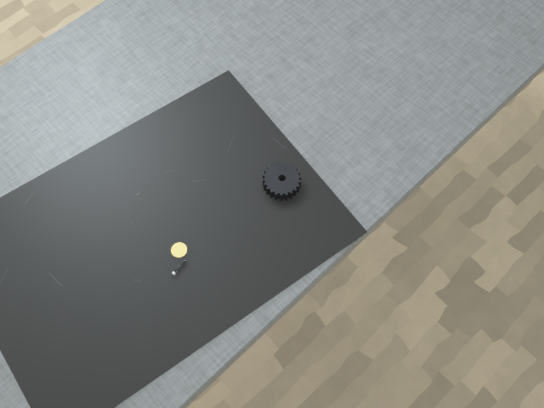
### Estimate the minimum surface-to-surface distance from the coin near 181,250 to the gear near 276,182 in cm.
13.8

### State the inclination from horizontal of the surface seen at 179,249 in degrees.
0

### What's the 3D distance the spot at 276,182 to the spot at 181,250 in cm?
16.5

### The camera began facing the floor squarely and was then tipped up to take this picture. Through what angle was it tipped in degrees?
26

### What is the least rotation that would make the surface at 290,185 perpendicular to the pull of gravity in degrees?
1

